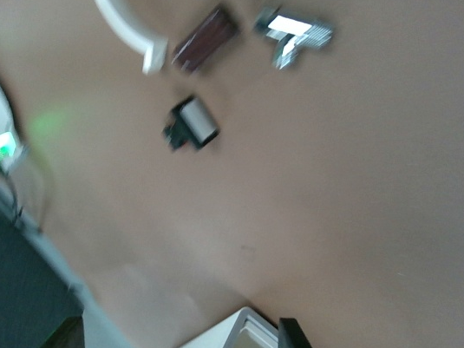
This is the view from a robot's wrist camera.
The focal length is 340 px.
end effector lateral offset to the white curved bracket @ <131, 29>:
5.9cm left
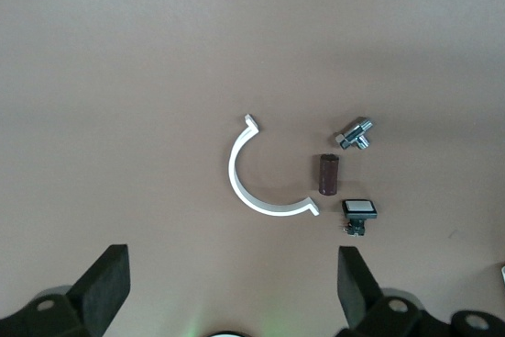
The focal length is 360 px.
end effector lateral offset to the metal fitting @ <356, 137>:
16.3cm right
